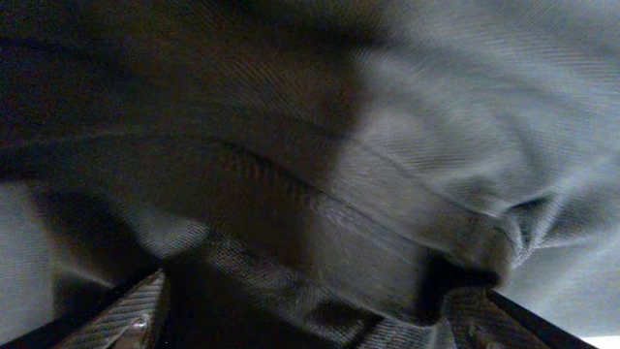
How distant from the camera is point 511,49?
2.84 inches

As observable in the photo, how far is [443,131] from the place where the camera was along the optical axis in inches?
3.15

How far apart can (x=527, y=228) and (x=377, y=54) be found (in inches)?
2.71

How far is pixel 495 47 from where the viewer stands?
0.072 metres

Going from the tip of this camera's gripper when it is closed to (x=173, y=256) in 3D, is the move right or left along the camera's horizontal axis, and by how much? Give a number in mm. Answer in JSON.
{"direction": "left", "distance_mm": 37}

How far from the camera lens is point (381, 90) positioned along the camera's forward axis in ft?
0.242

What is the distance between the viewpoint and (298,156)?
0.257ft

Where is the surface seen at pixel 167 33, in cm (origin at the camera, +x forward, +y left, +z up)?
(6.9, 3.2, 3.1)

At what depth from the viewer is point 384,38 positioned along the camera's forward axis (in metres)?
0.070

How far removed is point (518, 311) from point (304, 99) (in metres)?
0.068

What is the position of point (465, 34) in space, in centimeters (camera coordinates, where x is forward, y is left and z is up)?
(7.0, -3.5, 3.2)

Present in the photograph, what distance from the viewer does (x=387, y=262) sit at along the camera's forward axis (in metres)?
0.088

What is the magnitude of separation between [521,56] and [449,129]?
0.023 m

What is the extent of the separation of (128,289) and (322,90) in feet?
0.223

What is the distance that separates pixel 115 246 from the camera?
88 millimetres

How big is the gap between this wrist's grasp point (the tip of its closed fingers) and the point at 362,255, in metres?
0.021

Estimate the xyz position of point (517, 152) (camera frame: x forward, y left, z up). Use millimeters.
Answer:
(84, -56, 6)

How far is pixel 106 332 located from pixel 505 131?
0.107m

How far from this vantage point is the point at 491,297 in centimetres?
7.6

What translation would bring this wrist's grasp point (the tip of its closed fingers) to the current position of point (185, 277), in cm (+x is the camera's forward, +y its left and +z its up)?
(-0.6, 3.5, 0.5)

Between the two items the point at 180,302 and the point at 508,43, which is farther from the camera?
the point at 180,302

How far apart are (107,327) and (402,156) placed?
0.260 ft
